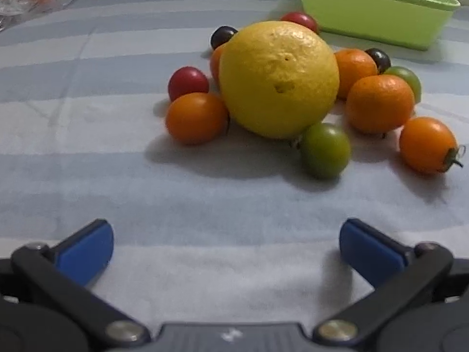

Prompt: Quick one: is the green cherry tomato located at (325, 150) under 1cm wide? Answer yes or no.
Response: No

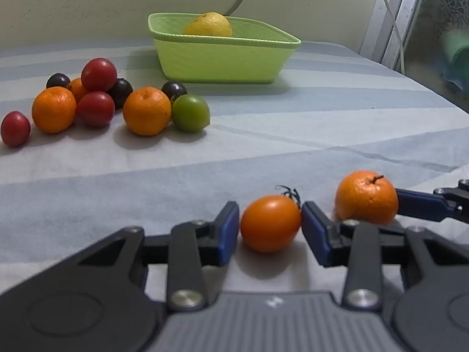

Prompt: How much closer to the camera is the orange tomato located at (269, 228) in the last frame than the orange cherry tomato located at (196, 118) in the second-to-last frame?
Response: 4.9cm

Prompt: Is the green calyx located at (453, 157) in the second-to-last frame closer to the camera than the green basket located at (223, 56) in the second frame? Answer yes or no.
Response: Yes

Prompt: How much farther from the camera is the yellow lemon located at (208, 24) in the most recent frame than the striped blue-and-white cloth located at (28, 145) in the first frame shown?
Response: 12.8cm

